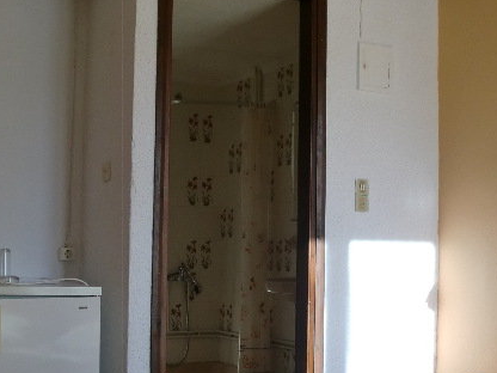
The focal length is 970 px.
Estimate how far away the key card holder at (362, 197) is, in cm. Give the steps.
Edge pixels: (361, 178), (361, 212)
Physical span: about 16.3 cm
Span in the image = 212 - 178 = 34 px
Distance from the camera = focal length * physical span / span in the image = 970 * 16.3 / 34 = 465.0 cm
